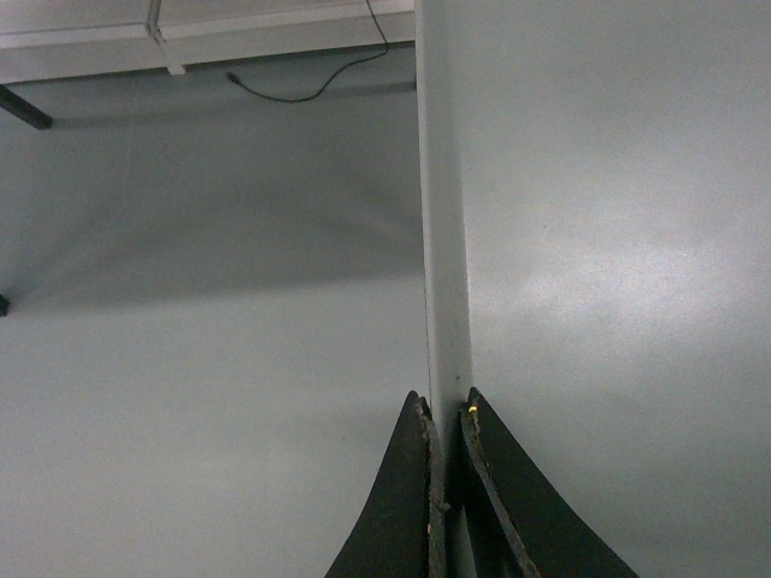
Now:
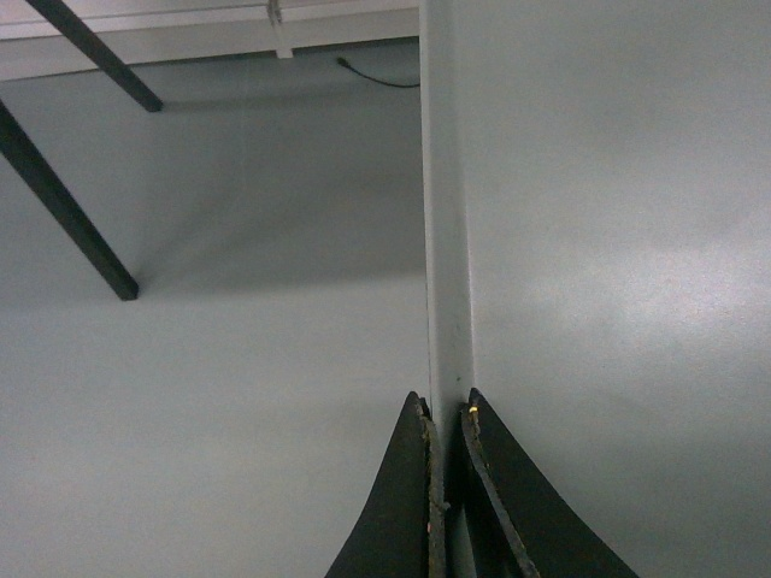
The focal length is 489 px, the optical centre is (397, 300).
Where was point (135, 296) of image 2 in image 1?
[5, 312]
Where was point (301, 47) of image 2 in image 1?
[192, 64]
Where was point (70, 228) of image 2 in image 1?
out of view
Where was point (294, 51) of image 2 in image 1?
[186, 67]
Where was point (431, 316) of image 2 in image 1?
moved
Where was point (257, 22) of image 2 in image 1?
[141, 40]
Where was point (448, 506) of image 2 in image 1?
on the gripper
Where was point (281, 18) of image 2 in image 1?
[162, 36]
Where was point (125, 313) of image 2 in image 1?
out of view
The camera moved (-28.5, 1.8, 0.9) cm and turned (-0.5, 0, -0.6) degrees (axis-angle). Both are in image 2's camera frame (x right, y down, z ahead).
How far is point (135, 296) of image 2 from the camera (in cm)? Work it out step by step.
Same point in image 1: (5, 312)
Lens distortion: small
Corrected for the turn = (5, 312) rotated by (0.5, 0, 0.6) degrees = (5, 304)
Disparity in x = 5 − 135 = -130 px
Pixels from centre = 5 − 397 = -392 px
Depth = (focal length × move right − pixels from centre × move ahead) ÷ disparity = (489 × (-28.5) − (-392) × 0.9) ÷ (-130) = (-13936.5 − (-352.8)) ÷ (-130) = -13583.7 ÷ (-130) = 104.5 cm
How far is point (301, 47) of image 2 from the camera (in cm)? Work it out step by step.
Same point in image 1: (192, 64)
Lens distortion: small
Corrected for the turn = (192, 64) rotated by (0.5, 0, 0.6) degrees = (194, 57)
Disparity in x = 194 − 301 = -107 px
Pixels from centre = 194 − 397 = -203 px
Depth = (focal length × move right − pixels from centre × move ahead) ÷ disparity = (489 × (-28.5) − (-203) × 0.9) ÷ (-107) = (-13936.5 − (-182.7)) ÷ (-107) = -13753.8 ÷ (-107) = 128.5 cm
